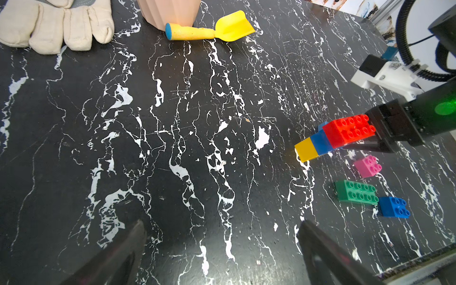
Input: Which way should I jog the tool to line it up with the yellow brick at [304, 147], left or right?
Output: Easy: right.
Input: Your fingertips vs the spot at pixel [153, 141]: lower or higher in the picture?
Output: The fingertips are lower in the picture.
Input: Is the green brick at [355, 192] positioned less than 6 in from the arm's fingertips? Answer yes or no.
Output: No.
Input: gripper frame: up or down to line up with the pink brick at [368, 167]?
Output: To aim directly at the pink brick at [368, 167], the end effector must shift, in its own frame, down.
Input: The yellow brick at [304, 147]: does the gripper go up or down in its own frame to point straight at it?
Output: Go down.
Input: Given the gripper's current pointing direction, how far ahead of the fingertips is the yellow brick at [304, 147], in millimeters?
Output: Something like 177 mm.
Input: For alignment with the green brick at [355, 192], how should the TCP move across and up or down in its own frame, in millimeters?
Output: Go 226 mm to the right and 111 mm down.
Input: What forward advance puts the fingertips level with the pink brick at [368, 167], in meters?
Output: 0.183 m in the pointing direction.
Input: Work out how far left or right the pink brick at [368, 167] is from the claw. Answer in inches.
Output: Around 10.8 in to the right.
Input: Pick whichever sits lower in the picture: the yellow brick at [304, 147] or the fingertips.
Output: The fingertips are lower in the picture.
